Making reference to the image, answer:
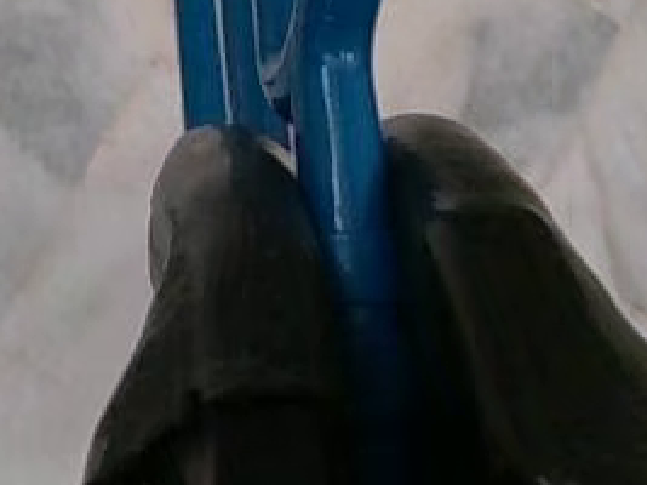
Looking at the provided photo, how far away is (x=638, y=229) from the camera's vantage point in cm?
90.8

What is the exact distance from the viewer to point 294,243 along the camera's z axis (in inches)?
2.91

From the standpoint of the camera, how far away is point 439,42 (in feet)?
2.914

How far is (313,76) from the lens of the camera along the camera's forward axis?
0.082 meters

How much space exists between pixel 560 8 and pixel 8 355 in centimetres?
58.5

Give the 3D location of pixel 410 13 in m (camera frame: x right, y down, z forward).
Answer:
(0.077, -0.205, 0.885)

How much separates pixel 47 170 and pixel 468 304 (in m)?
0.739

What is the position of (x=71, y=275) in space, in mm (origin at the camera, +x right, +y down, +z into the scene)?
(-197, 26, 754)

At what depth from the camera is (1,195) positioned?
2.468 ft

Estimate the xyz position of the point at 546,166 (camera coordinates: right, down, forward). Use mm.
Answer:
(196, -68, 893)

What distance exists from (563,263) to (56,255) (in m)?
0.720

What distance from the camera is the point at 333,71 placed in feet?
0.268

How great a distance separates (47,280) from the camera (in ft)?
2.454

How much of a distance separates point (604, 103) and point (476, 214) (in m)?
0.893

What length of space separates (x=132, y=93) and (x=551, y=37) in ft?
1.288

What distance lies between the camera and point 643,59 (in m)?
0.941

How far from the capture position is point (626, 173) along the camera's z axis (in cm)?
91.5

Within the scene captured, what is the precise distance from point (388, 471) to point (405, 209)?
0.065ft
